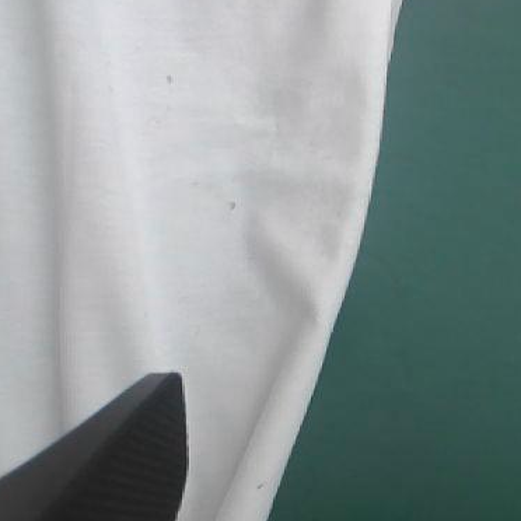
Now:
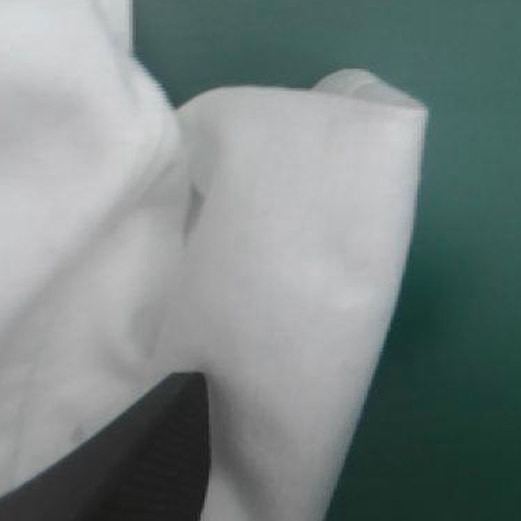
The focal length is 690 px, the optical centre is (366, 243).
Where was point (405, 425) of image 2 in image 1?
[473, 393]
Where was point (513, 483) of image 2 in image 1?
out of view
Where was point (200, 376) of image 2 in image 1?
on the gripper
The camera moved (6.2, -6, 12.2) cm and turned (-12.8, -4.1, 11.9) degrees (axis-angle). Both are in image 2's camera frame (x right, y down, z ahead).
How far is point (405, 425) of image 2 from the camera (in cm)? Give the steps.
In image 1: (473, 393)
Lens distortion: small
Without the rotation = (473, 393) rotated by (12.8, 4.1, -11.9) degrees = (534, 208)
Shift in y = 208 - 425 = -217 px
Pixels from centre = 208 - 243 = -35 px
Depth = (focal length * move down - pixels from centre * move ahead) / shift = (690 * (-6) - (-35) * 12.2) / (-217) = (-4140 - (-427)) / (-217) = -3713 / (-217) = 17.1 cm
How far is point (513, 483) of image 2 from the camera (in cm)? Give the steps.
In image 1: out of view, so can't triangulate
Depth by eye: about 17.9 cm
